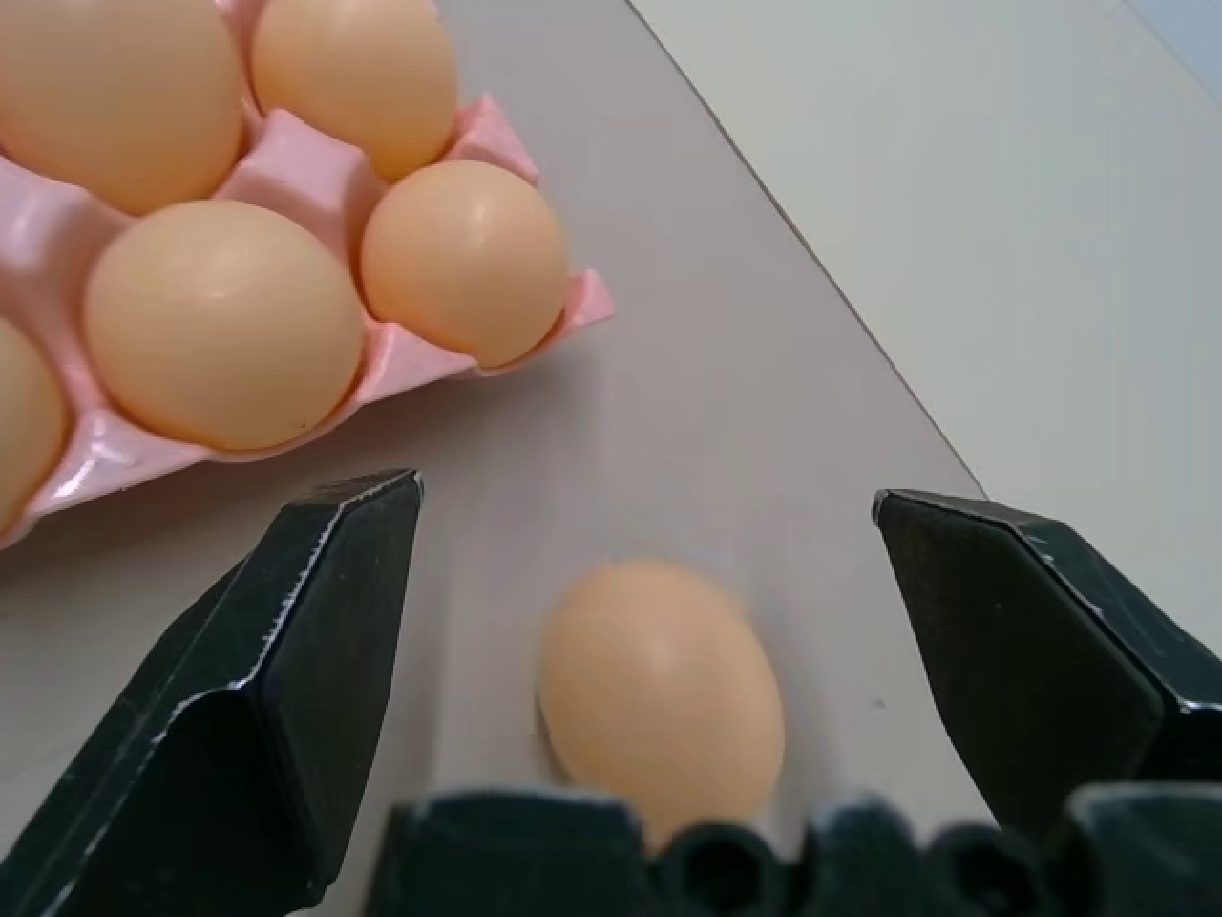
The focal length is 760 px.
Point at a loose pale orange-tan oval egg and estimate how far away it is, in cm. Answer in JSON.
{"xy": [661, 690], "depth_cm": 11.8}
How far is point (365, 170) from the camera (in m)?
0.148
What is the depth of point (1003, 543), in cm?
7.4
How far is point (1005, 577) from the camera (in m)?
0.073
